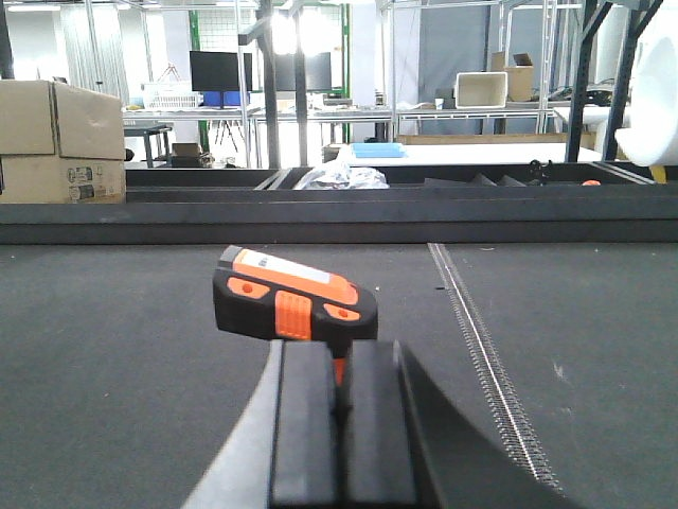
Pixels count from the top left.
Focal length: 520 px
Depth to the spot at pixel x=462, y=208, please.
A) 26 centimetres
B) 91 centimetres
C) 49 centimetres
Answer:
B
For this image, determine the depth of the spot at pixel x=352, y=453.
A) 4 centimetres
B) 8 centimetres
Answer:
B
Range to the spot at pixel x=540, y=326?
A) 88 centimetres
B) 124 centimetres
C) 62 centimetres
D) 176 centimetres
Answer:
C
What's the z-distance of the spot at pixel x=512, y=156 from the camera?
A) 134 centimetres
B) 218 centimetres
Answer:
B
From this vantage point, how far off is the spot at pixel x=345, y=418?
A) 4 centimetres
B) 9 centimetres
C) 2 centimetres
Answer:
B
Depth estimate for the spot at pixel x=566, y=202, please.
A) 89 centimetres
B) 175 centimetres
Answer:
A
